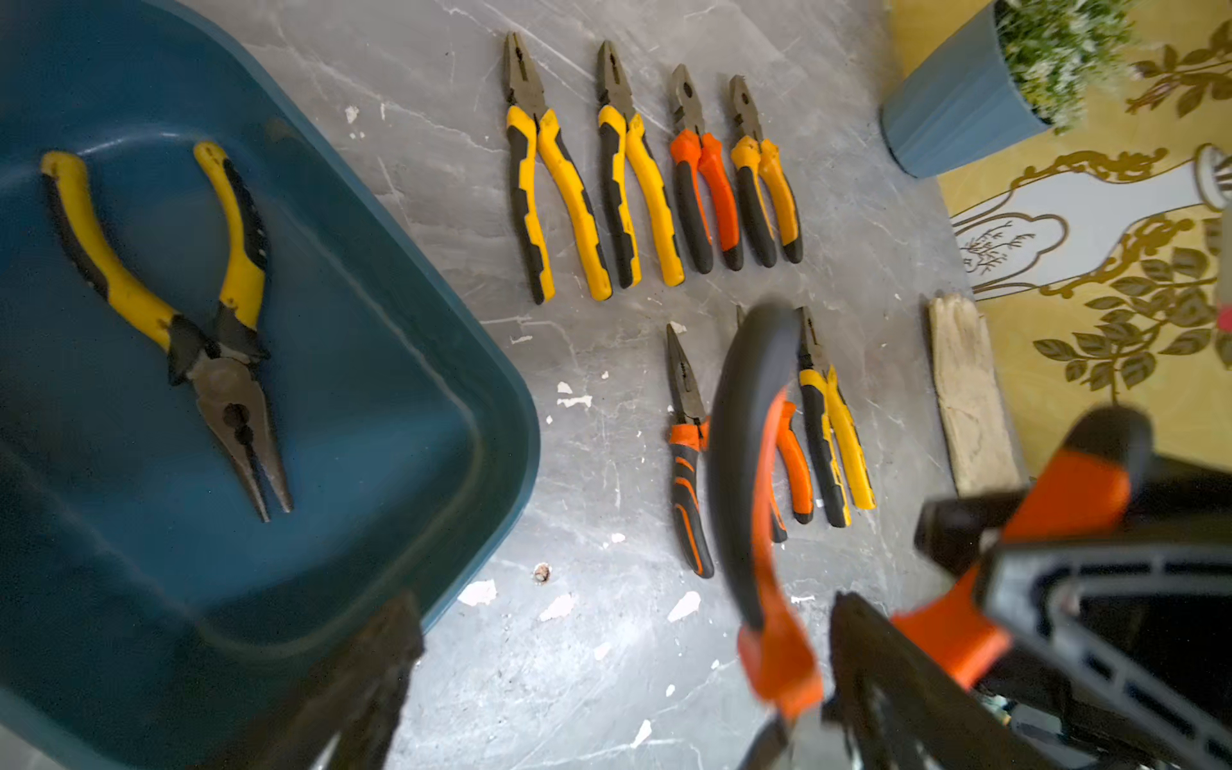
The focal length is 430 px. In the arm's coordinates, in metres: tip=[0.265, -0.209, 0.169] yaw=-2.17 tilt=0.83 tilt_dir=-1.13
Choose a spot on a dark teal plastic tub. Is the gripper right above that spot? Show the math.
Dark teal plastic tub: pixel (173, 607)
Where the gripper would land: (478, 533)
Gap right in the picture: about -0.117 m
Gap up in the picture: about -0.020 m
Picture right, in the arm's axes = (cos(yaw), sin(yaw)) = (cos(-2.17), sin(-2.17)) = (-0.564, -0.826)
Picture up, in the arm's axes = (-sin(yaw), cos(yaw)) = (0.826, -0.564)
Move = gap right * picture right + gap up * picture up = -0.117 * (-0.564, -0.826) + (-0.020) * (0.826, -0.564) = (0.049, 0.108) m
Target = tip + move = (0.265, -0.209) + (0.049, 0.108) = (0.314, -0.101) m
Length of the move = sqrt(0.049^2 + 0.108^2) = 0.119 m
Lined up (within 0.02 m)? 0.119 >= 0.02, so no
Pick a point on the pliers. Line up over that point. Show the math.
Pliers: pixel (215, 359)
Where the gripper would land: (478, 533)
Gap right in the picture: about -0.116 m
Gap up in the picture: about 0.074 m
Picture right, in the arm's axes = (cos(yaw), sin(yaw)) = (cos(-2.17), sin(-2.17)) = (-0.564, -0.826)
Picture up, in the arm's axes = (-sin(yaw), cos(yaw)) = (0.826, -0.564)
Move = gap right * picture right + gap up * picture up = -0.116 * (-0.564, -0.826) + 0.074 * (0.826, -0.564) = (0.127, 0.054) m
Target = tip + move = (0.265, -0.209) + (0.127, 0.054) = (0.392, -0.155) m
Length of the move = sqrt(0.127^2 + 0.054^2) = 0.138 m
Lined up already (within 0.02 m)? 0.138 >= 0.02, so no
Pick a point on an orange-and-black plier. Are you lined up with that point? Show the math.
Orange-and-black plier: pixel (695, 145)
Where the gripper would land: (478, 533)
Gap right in the picture: about 0.145 m
Gap up in the picture: about 0.263 m
Picture right, in the arm's axes = (cos(yaw), sin(yaw)) = (cos(-2.17), sin(-2.17)) = (-0.564, -0.826)
Picture up, in the arm's axes = (-sin(yaw), cos(yaw)) = (0.826, -0.564)
Move = gap right * picture right + gap up * picture up = 0.145 * (-0.564, -0.826) + 0.263 * (0.826, -0.564) = (0.135, -0.268) m
Target = tip + move = (0.265, -0.209) + (0.135, -0.268) = (0.400, -0.477) m
Length of the move = sqrt(0.135^2 + (-0.268)^2) = 0.300 m
Lined up (within 0.02 m)? 0.300 >= 0.02, so no
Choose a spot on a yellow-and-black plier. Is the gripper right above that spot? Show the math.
Yellow-and-black plier: pixel (828, 415)
Where the gripper would land: (478, 533)
Gap right in the picture: about 0.285 m
Gap up in the picture: about 0.074 m
Picture right, in the arm's axes = (cos(yaw), sin(yaw)) = (cos(-2.17), sin(-2.17)) = (-0.564, -0.826)
Picture up, in the arm's axes = (-sin(yaw), cos(yaw)) = (0.826, -0.564)
Move = gap right * picture right + gap up * picture up = 0.285 * (-0.564, -0.826) + 0.074 * (0.826, -0.564) = (-0.100, -0.277) m
Target = tip + move = (0.265, -0.209) + (-0.100, -0.277) = (0.165, -0.486) m
Length of the move = sqrt((-0.100)^2 + (-0.277)^2) = 0.294 m
Lined up (within 0.02 m)? 0.294 >= 0.02, so no
